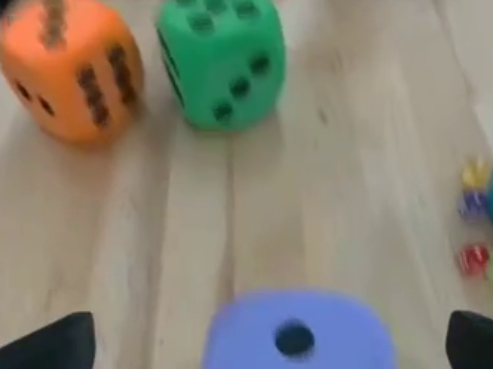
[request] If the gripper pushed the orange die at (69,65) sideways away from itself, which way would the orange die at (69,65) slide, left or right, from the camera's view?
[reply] left
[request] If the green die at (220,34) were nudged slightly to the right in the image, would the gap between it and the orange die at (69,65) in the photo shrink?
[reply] no
